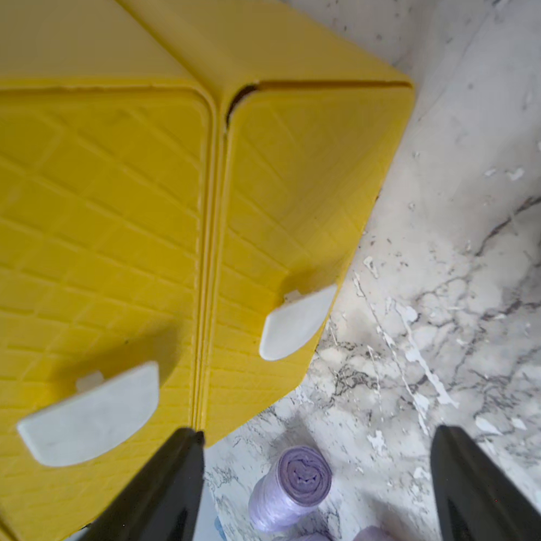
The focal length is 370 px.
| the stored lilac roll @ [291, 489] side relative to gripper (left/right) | Left. |
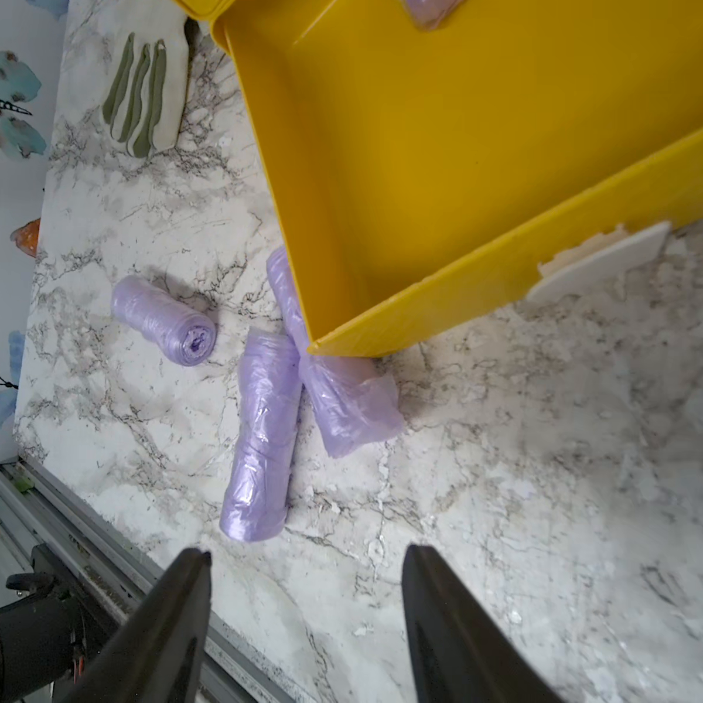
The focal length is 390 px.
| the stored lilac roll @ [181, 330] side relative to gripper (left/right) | Left. |
